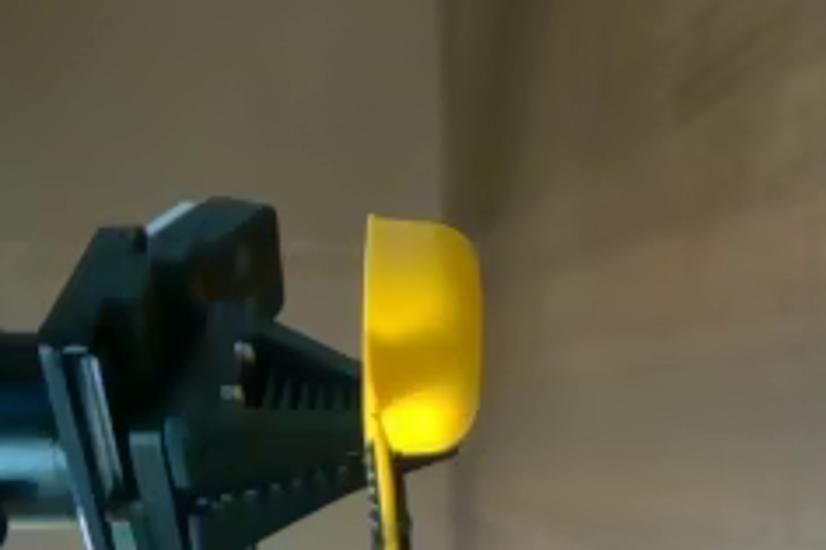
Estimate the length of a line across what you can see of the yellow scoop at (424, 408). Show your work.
Real size: about 2.9 cm
Opposite edges: (365, 408), (474, 408)
Apparent size = 474 - 365 = 109 px
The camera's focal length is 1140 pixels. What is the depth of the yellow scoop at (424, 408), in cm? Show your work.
Depth = focal length * real size / apparent size = 1140 * 2.9 / 109 = 30.3 cm
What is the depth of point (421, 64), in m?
1.011
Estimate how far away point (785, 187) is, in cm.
40.9
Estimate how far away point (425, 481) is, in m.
1.013
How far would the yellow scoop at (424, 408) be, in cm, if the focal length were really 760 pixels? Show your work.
Depth = focal length * real size / apparent size = 760 * 2.9 / 109 = 20.2 cm
